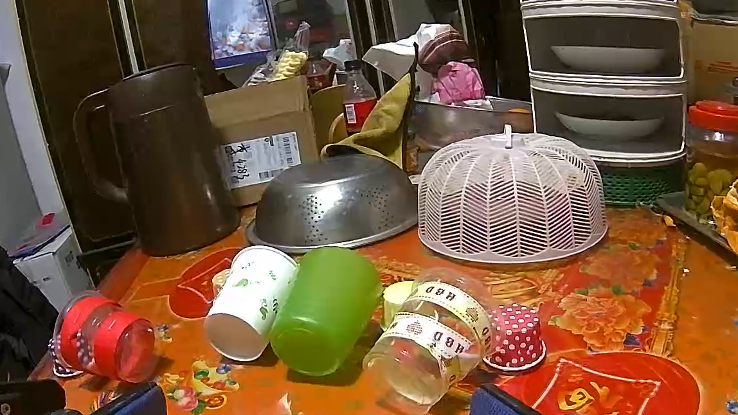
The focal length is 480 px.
### What is the camera-frame offset (left/right, up/down, forward/back) of the green cup at column 330, row 304 relative to the white paper cup at column 237, row 324? Answer in centimetres.
6.9 centimetres right, then 1.7 centimetres up, then 2.4 centimetres back

### Does the green cup at column 330, row 304 have a width smaller than 9.4 centimetres? Yes or no?
yes

